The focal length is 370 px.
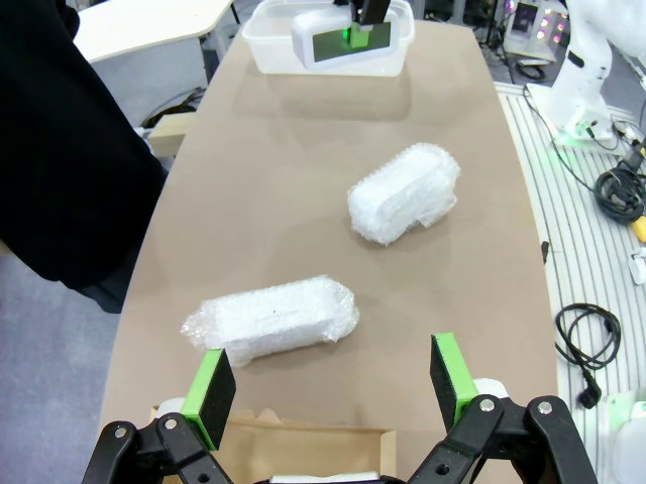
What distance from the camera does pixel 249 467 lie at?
1.195ft

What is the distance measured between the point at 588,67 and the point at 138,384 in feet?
3.407

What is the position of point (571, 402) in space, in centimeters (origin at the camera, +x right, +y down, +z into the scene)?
(41.5, 26.1, 48.5)

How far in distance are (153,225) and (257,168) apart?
18.9 cm

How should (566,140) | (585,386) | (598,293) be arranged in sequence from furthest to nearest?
(566,140), (598,293), (585,386)

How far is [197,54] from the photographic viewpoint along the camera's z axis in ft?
7.732

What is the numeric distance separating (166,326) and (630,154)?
1102 millimetres

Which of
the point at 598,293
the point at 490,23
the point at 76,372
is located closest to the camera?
the point at 598,293

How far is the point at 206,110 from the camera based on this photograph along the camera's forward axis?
0.653m

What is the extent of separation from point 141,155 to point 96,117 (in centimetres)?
16.1

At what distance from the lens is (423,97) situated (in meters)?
0.642

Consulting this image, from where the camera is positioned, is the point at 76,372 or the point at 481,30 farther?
the point at 481,30

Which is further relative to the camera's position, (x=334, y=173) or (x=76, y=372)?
(x=76, y=372)

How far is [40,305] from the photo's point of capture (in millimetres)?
1503

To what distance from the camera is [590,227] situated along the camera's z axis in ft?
2.125

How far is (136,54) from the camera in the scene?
2.504 m

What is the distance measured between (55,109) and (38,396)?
5.264 feet

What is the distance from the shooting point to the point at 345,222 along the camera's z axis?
1.697ft

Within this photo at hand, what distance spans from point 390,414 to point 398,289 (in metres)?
0.159

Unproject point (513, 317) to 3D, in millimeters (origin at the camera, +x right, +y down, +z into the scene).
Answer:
(245, 90, 436)

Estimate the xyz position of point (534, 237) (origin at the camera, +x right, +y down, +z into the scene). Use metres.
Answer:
(0.311, -0.017, 0.491)

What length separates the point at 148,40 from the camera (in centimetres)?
84.3

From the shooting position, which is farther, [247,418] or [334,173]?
[334,173]
